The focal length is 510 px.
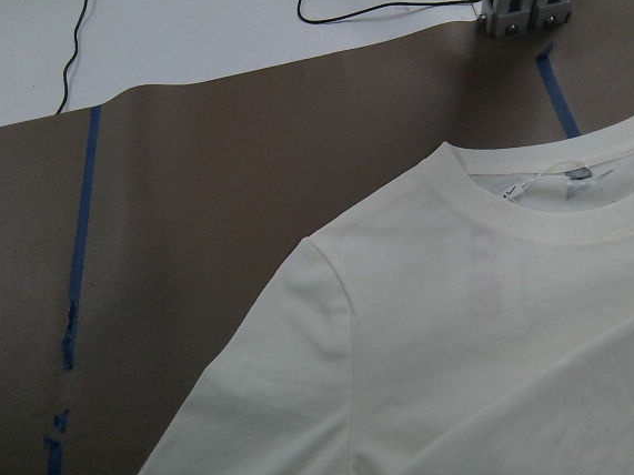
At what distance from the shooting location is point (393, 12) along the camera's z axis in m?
0.645

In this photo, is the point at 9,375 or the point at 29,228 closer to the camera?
the point at 9,375

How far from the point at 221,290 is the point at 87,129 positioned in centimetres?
22.6

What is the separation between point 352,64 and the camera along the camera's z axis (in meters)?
0.464

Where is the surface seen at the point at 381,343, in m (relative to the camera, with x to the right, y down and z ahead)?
(0.042, 0.070, 0.337)

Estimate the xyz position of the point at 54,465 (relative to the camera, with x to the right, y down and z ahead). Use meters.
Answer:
(-0.172, 0.150, 0.336)

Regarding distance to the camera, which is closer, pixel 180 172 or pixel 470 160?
pixel 470 160

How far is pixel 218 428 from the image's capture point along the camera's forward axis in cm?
32.8

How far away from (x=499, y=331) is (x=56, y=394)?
30.6 centimetres

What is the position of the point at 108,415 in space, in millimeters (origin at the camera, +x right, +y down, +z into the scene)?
(-141, 121, 346)

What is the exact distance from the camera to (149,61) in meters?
0.676

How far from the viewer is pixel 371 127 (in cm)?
42.6

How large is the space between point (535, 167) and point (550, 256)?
7.5cm

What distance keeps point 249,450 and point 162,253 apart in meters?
0.165

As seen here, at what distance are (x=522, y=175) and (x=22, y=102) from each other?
634 millimetres

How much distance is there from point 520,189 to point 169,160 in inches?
11.31

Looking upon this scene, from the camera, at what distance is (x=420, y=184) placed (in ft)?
1.285

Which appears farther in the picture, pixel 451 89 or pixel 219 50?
pixel 219 50

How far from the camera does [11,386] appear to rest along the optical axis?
0.368 meters

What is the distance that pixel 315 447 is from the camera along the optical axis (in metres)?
0.313

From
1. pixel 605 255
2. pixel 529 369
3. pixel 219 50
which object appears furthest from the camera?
pixel 219 50

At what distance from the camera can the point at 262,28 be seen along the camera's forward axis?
2.200 feet

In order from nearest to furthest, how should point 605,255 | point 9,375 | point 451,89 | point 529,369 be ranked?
point 529,369 < point 605,255 < point 9,375 < point 451,89
